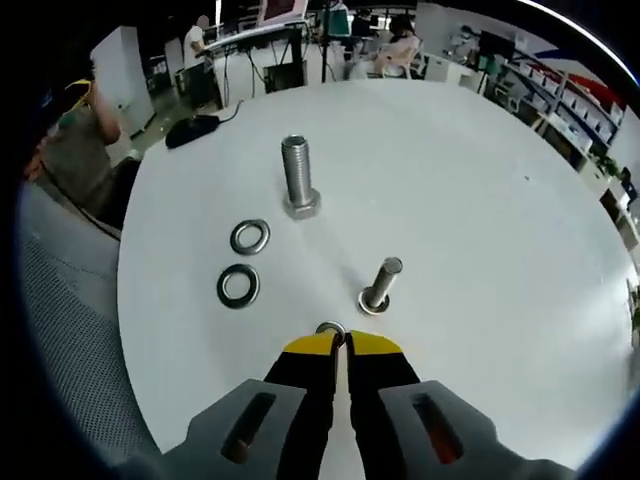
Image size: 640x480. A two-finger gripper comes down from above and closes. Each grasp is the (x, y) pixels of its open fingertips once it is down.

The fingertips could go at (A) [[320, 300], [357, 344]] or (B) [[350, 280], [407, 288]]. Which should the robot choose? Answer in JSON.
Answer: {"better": "B", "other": "misses"}

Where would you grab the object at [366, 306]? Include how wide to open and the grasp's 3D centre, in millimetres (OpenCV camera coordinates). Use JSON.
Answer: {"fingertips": [[347, 289], [410, 290]], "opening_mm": 36, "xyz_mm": [24, 30, 113]}

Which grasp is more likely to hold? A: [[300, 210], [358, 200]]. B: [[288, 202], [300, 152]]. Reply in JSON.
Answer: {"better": "B", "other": "misses"}

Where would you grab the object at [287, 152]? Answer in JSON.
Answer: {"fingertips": [[275, 179], [320, 174]]}

